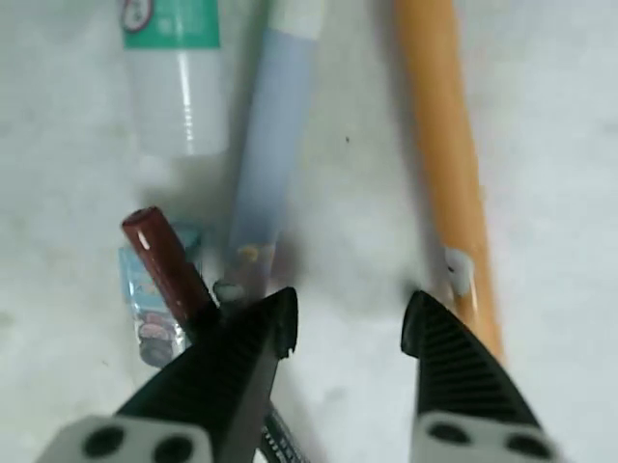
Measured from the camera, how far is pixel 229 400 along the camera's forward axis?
88 millimetres

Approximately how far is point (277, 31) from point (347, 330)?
9.7cm

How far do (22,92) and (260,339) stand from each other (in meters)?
0.095

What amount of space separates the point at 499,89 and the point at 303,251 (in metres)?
0.072

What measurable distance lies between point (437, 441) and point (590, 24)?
0.102 meters

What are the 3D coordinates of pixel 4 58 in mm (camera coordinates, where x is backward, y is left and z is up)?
(-117, 85, 47)

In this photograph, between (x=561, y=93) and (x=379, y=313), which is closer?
(x=561, y=93)

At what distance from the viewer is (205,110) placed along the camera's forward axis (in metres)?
0.114

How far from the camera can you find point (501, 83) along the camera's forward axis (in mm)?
112

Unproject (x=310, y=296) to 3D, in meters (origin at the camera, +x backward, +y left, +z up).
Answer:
(-0.147, 0.003, -0.022)

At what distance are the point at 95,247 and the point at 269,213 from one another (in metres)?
0.060

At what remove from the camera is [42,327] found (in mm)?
155

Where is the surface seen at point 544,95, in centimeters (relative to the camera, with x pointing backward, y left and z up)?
(-11.3, -5.8, 3.5)

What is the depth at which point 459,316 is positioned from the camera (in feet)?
0.461

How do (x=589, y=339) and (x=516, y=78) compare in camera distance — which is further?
(x=589, y=339)

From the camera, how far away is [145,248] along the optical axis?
0.372 ft

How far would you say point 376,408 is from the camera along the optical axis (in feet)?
0.544

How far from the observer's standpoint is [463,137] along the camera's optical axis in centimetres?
11.6

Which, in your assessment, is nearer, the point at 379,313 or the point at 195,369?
the point at 195,369

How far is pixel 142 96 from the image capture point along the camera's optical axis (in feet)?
0.365

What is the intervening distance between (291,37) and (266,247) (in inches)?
2.32
